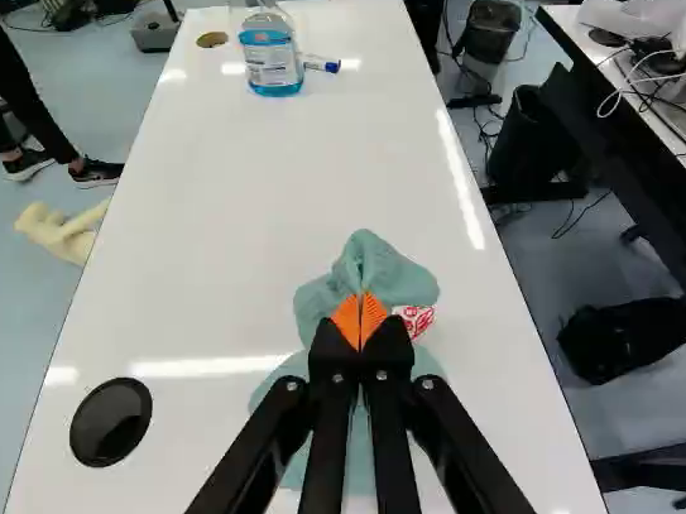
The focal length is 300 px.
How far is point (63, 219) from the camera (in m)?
1.348
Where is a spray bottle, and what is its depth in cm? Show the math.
Location: (272, 47)
Opposite edges: (233, 26), (284, 12)
Apparent size = √((284 - 233)² + (26 - 12)²) = 53 px
Real size ≈ 9.3 cm
Distance = focal length × real size / apparent size = 300 × 9.3 / 53 = 52.6 cm
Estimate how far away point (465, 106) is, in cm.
181.5
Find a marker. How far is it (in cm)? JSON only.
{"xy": [322, 63], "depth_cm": 66.4}
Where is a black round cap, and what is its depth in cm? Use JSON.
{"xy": [110, 421], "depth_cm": 32.7}
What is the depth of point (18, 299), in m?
1.193
